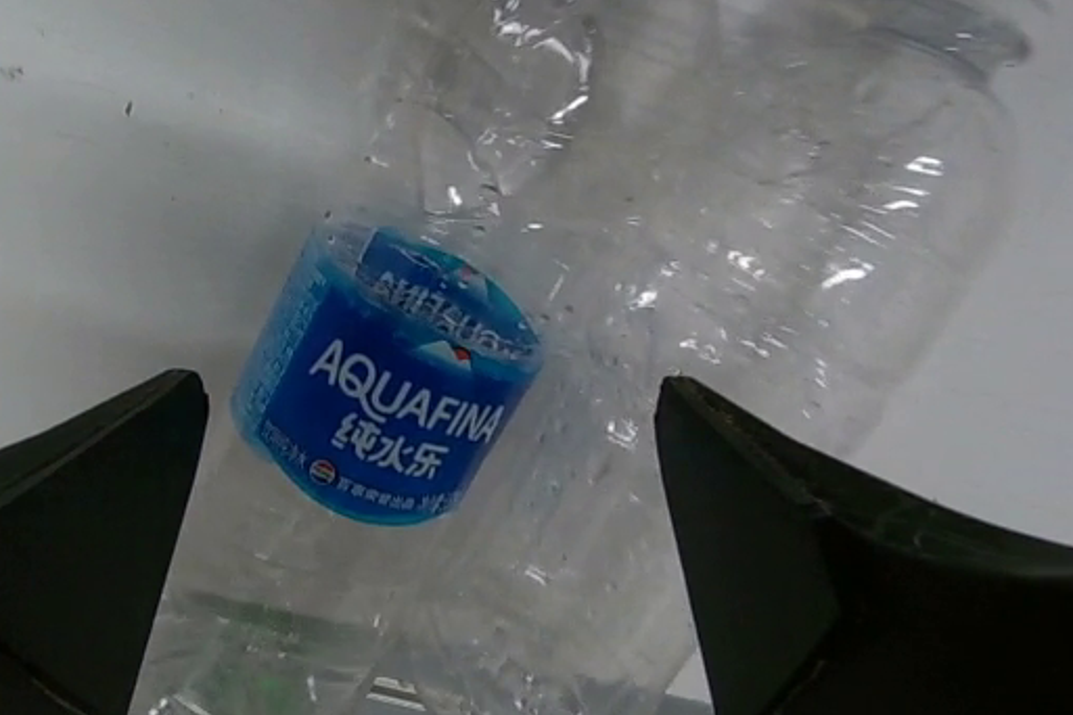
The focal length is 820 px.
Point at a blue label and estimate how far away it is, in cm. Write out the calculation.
Pixel: (400, 385)
Edge pixels: (311, 497), (452, 255)
Size in the image = √((452 - 311)² + (497 - 255)²) = 280 px
True size ≈ 5.6 cm
Distance = focal length · true size / size in the image = 820 · 5.6 / 280 = 16.4 cm
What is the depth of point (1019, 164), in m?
0.200
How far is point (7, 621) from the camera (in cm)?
8.6
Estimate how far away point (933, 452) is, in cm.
22.7
